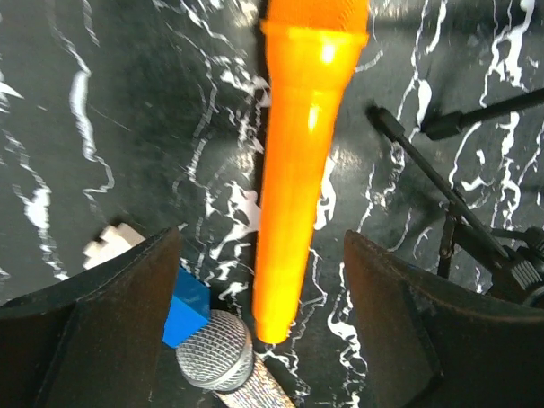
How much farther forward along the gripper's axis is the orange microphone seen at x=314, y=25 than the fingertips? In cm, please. 6 cm
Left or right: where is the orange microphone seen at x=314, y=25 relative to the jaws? right
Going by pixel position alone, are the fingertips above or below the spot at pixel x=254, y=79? below
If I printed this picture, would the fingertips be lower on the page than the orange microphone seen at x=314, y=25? yes
